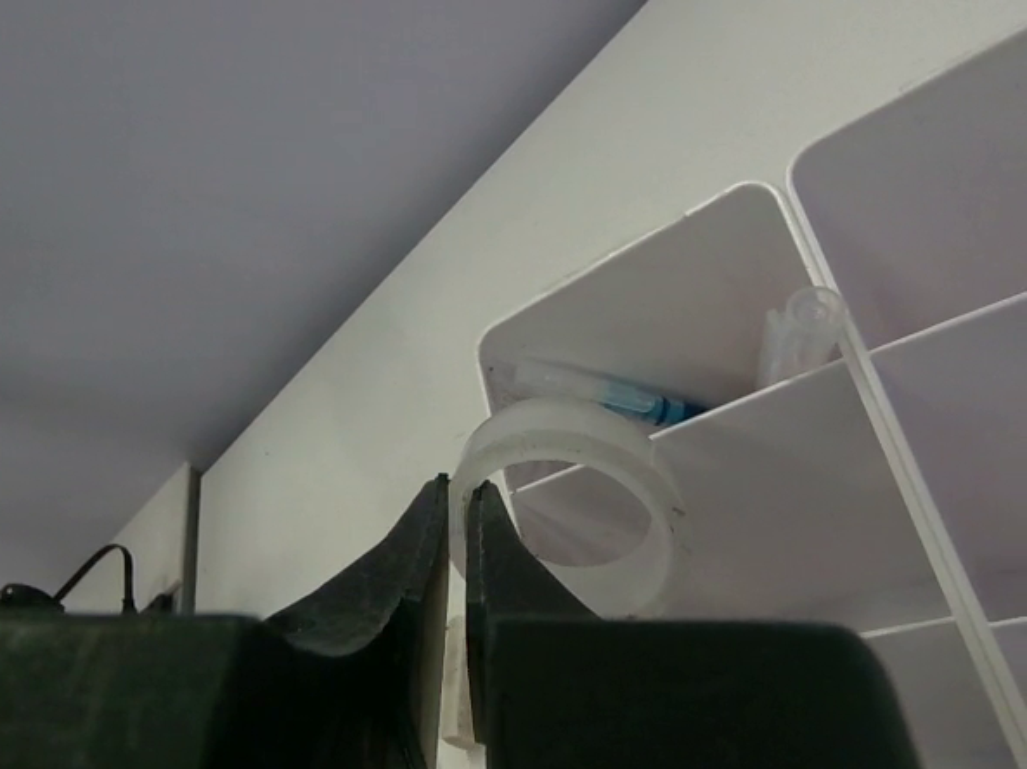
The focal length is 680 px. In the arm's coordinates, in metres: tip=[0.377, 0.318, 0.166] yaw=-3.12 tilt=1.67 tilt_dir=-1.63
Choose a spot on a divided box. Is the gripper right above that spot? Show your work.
Divided box: at (681, 295)
Where the gripper would land: (745, 720)
Offset right in the image ~ 0.053 m (measured in the arm's xy plane; from this camera angle, the point appears left of the landing spot)
Offset up in the image ~ 0.063 m
Image right, in the arm's axes = (cos(yaw), sin(yaw)) = (cos(-3.12), sin(-3.12)) = (-1.000, -0.022)
Image up, in the arm's axes = (-sin(yaw), cos(yaw)) = (0.022, -1.000)
Move = offset right * image right + offset up * image up = 0.053 * (-1.000, -0.022) + 0.063 * (0.022, -1.000) = (-0.052, -0.064) m
New position = tip + move = (0.377, 0.318) + (-0.052, -0.064) = (0.325, 0.254) m
Length of the move = sqrt((-0.052)**2 + (-0.064)**2) = 0.082 m
Lined up (within 0.02 m)? 0.082 >= 0.02, so no
